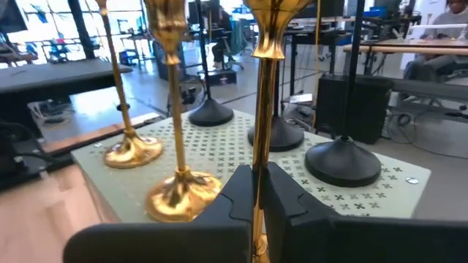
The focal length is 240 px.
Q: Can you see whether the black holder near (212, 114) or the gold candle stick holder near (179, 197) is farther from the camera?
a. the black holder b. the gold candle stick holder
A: a.
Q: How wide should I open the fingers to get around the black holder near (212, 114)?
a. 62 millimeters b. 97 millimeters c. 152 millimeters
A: a.
